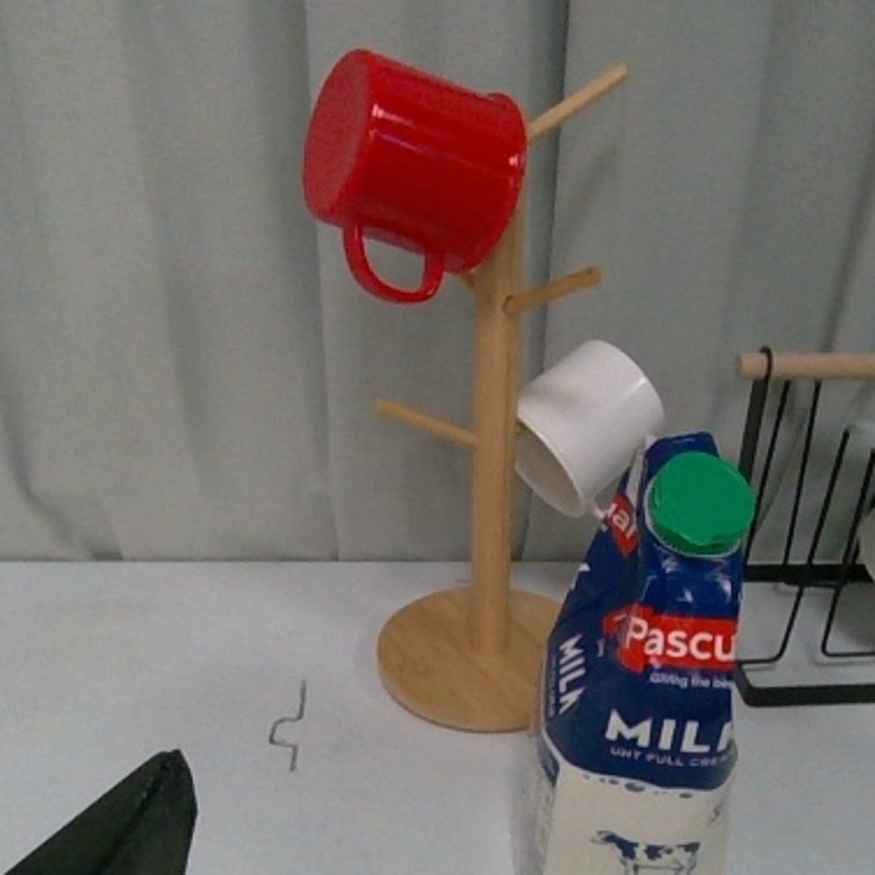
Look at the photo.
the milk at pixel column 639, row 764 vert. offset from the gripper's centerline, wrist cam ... Down 5.3 in
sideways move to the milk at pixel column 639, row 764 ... Right 1.8 in
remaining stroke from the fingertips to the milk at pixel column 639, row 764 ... 5.8 in
